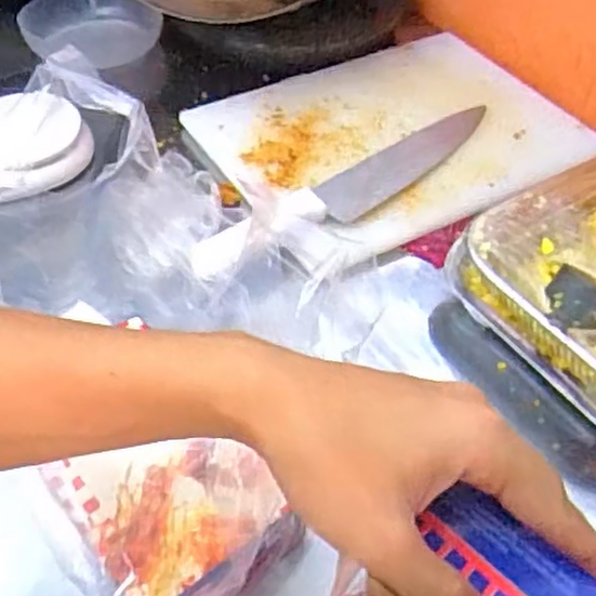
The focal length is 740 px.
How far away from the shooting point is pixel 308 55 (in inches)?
31.99

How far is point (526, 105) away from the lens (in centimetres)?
75.1

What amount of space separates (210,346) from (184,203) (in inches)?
13.45

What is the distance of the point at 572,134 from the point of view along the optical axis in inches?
28.65

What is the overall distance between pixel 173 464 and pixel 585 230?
0.362 metres

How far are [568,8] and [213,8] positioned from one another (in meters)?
0.354

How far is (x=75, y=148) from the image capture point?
674 mm

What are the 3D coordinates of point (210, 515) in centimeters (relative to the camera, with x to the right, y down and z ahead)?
(-4.9, 12.1, 41.2)

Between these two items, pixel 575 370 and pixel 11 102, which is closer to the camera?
pixel 575 370

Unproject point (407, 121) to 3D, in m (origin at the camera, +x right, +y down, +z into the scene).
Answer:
(0.107, -0.174, 0.736)

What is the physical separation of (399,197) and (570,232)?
5.84 inches

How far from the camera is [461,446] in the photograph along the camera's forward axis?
0.272 m

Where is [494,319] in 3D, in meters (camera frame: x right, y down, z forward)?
(0.146, 0.016, 0.561)

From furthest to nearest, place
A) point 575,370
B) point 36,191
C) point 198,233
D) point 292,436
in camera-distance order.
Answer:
point 36,191 → point 198,233 → point 575,370 → point 292,436

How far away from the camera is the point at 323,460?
269 millimetres

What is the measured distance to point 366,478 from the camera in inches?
10.52

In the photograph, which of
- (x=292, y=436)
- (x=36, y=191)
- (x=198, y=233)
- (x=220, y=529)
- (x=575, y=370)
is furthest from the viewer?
(x=36, y=191)

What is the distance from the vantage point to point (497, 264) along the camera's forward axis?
1.829 feet

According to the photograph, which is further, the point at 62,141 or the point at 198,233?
the point at 62,141

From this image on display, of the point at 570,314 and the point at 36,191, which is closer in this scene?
the point at 570,314

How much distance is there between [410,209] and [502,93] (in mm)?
205

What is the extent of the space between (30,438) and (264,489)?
0.559 ft

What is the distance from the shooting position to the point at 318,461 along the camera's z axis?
269mm
